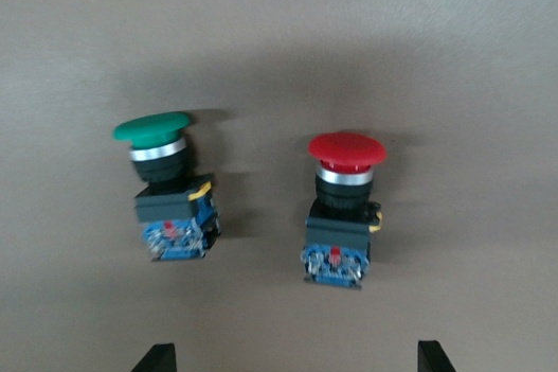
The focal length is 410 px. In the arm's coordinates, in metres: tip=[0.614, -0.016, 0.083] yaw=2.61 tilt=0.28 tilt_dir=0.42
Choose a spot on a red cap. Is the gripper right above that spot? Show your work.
Red cap: pixel (344, 153)
Going straight down, the gripper lands at: (322, 269)
Offset right in the picture ≈ 0.011 m
Offset up in the picture ≈ 0.066 m
Picture right, in the arm's axes = (cos(yaw), sin(yaw)) = (cos(2.61), sin(2.61)) = (-0.862, 0.507)
Picture up, in the arm's axes = (-sin(yaw), cos(yaw)) = (-0.507, -0.862)
Move = offset right × picture right + offset up × picture up = 0.011 × (-0.862, 0.507) + 0.066 × (-0.507, -0.862) = (-0.043, -0.051) m
New position = tip + move = (0.614, -0.016) + (-0.043, -0.051) = (0.571, -0.067) m
Length of the move = √((-0.043)² + (-0.051)²) = 0.067 m
Lined up (within 0.02 m)? 0.067 ≥ 0.02, so no
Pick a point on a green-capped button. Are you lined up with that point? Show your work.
Green-capped button: pixel (150, 131)
Going straight down, the gripper lands at: (322, 269)
Offset right in the picture ≈ -0.087 m
Offset up in the picture ≈ 0.075 m
Picture right, in the arm's axes = (cos(yaw), sin(yaw)) = (cos(2.61), sin(2.61)) = (-0.862, 0.507)
Picture up, in the arm's axes = (-sin(yaw), cos(yaw)) = (-0.507, -0.862)
Move = offset right × picture right + offset up × picture up = -0.087 × (-0.862, 0.507) + 0.075 × (-0.507, -0.862) = (0.037, -0.109) m
New position = tip + move = (0.614, -0.016) + (0.037, -0.109) = (0.651, -0.125) m
Length of the move = √(0.037² + (-0.109)²) = 0.115 m
Lined up (within 0.02 m)? 0.115 ≥ 0.02, so no
